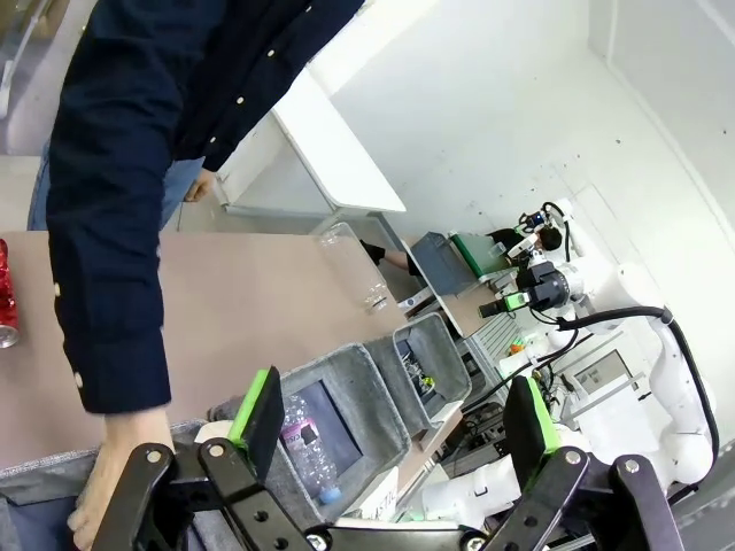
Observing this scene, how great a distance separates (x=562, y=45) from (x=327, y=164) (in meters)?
2.530

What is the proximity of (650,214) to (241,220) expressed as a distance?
292.1 centimetres

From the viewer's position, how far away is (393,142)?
114.99 inches

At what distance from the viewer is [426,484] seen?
0.995 m

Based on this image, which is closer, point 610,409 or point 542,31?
point 610,409

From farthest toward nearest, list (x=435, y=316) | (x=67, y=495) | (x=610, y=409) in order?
(x=610, y=409) → (x=435, y=316) → (x=67, y=495)

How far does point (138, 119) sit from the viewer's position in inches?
11.06

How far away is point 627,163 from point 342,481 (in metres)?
3.179

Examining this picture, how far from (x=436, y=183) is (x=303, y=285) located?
9.361 feet

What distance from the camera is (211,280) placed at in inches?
27.17

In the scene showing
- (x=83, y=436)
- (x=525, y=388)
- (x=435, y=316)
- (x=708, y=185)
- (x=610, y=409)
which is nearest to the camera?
(x=525, y=388)

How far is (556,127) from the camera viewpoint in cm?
298.2

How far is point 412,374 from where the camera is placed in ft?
3.234

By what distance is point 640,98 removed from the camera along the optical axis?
2.588 m

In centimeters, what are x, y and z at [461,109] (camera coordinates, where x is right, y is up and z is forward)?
(71.4, 131.0, 294.0)

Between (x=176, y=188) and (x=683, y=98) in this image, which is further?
(x=683, y=98)

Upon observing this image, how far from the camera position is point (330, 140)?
1557 millimetres

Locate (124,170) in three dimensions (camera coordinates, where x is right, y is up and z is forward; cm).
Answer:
(-18.5, 8.5, 27.3)

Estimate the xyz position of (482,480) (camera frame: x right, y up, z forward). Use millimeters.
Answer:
(276, -475, 892)

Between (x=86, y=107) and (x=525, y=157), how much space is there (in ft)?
11.039

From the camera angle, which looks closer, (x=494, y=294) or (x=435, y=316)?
(x=435, y=316)

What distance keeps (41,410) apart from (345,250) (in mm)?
860

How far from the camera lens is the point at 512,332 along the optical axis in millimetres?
2406
